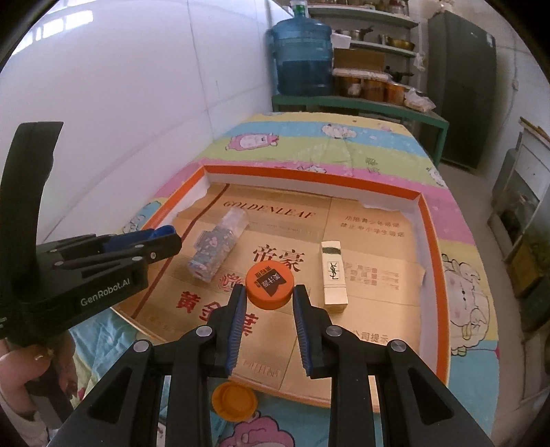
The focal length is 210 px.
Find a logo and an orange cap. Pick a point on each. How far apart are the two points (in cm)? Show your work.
Logo: at (334, 275), depth ≈ 16.0 cm
Orange cap: at (271, 284), depth ≈ 12.1 cm
Difference in the image plane ≈ 5.0 cm
Depth difference = 16.0 - 12.1 = 3.9 cm
Straight-line distance = √(difference in the image plane² + depth difference²) = √(5.0² + 3.9²) = 6.3 cm
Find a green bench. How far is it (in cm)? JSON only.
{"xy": [357, 102], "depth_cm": 70.3}
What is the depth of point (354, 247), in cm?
19.8
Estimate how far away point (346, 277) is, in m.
0.175
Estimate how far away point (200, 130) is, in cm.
42.5
